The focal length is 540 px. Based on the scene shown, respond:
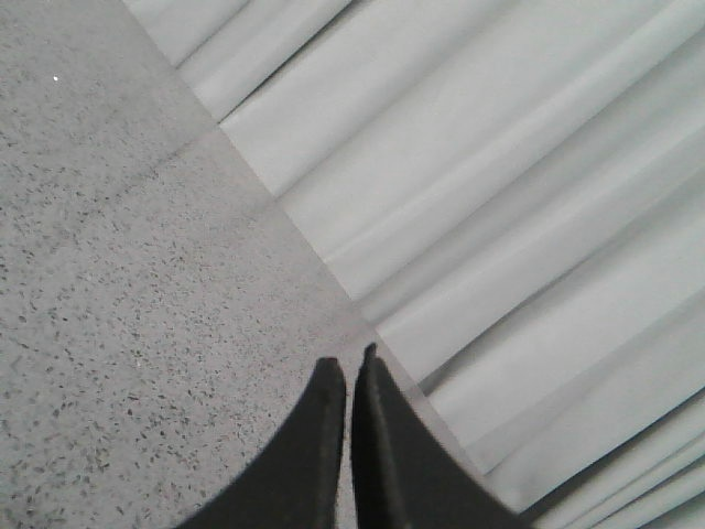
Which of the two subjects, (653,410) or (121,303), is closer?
(121,303)

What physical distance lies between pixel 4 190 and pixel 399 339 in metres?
0.496

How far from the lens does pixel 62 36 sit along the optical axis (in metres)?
0.387

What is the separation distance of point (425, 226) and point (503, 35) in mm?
223

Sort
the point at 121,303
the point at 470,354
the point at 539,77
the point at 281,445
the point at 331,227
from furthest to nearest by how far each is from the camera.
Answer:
the point at 470,354, the point at 331,227, the point at 539,77, the point at 121,303, the point at 281,445

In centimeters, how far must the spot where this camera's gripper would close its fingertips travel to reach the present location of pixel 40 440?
11.9

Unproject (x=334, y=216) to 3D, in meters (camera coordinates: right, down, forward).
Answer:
(-0.022, -0.031, 0.643)

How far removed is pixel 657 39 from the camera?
55.8cm

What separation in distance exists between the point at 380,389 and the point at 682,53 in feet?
2.121

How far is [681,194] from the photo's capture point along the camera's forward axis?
0.633 metres

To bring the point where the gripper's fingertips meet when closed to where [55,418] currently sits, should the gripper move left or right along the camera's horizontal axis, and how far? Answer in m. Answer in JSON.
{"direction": "left", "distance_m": 0.100}

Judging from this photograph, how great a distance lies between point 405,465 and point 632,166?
605 millimetres

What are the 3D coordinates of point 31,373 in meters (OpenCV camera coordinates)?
(-0.110, 0.044, 0.187)

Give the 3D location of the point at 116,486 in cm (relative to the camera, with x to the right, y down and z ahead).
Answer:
(-8.2, 8.4, 18.9)

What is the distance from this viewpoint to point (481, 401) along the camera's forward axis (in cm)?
68.2

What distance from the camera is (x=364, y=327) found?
612 mm

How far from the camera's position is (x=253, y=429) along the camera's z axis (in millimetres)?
287

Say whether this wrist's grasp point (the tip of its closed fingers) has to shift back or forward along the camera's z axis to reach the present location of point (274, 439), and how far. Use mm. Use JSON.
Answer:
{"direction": "back", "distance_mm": 35}

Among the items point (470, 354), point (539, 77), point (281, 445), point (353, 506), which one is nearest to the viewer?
point (281, 445)

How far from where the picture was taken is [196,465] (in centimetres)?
23.1

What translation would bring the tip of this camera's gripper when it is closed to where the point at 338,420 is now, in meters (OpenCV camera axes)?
(-0.002, -0.005, -0.029)

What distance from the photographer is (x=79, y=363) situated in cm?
20.9

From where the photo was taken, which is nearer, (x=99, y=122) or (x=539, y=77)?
(x=99, y=122)

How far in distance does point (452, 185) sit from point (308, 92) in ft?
0.611

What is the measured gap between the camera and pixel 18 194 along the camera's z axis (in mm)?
240

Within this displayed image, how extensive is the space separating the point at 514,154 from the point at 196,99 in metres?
0.350

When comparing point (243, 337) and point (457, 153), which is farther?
point (457, 153)
